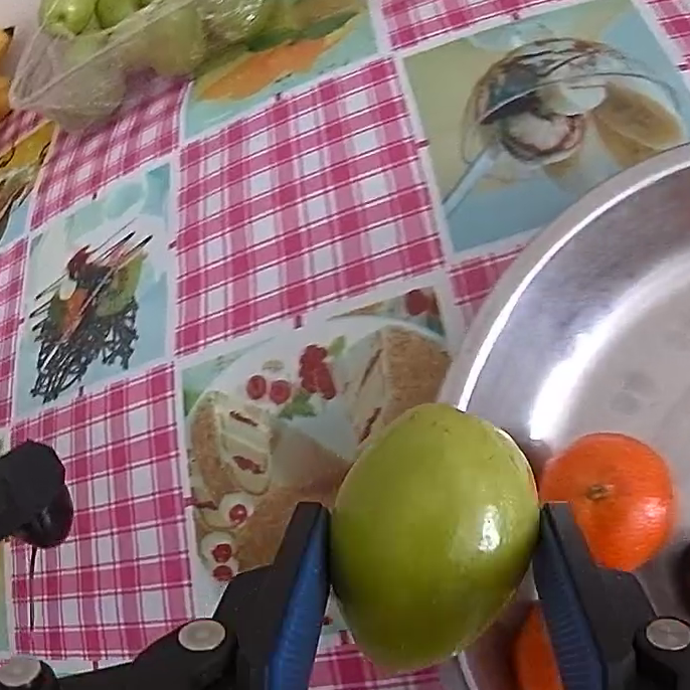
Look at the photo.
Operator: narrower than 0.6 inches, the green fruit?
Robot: No.
